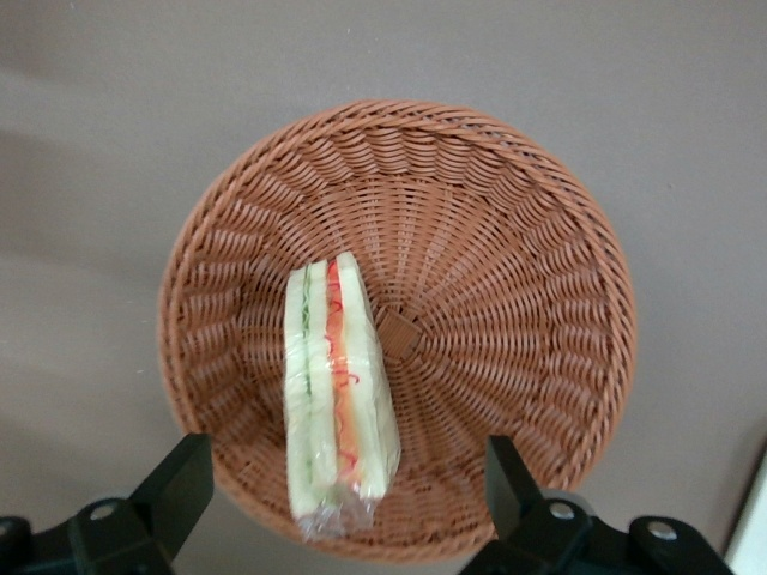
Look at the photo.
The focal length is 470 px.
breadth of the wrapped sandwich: 6.1 cm.
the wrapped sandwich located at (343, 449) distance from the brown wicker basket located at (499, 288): 15.3 cm.
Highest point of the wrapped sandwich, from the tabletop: 12.5 cm.
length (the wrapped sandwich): 15.6 cm.
